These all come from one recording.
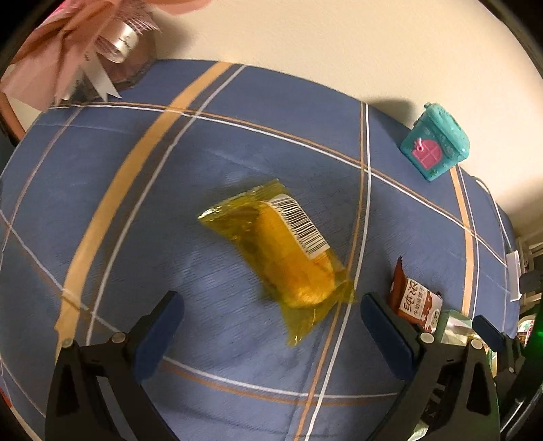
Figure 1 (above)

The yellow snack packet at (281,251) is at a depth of 122 mm.
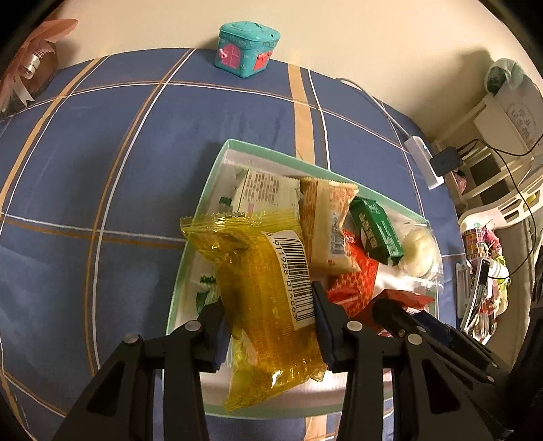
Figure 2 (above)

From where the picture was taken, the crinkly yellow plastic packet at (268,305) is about 85 mm away.
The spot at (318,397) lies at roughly 144 mm from the camera.
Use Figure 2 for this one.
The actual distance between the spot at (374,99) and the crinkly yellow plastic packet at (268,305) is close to 483 mm.
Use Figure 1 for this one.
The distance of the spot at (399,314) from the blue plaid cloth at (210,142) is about 230 mm.
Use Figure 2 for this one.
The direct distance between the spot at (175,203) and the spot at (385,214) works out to 222 mm.
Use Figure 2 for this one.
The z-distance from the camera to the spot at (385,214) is 216 mm.
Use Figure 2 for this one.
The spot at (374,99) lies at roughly 373 mm from the camera.
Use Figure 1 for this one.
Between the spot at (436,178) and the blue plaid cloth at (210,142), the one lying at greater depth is the spot at (436,178).
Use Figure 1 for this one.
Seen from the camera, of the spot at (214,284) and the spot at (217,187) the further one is the spot at (217,187).
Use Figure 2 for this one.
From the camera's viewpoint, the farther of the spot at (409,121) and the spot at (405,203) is the spot at (409,121).
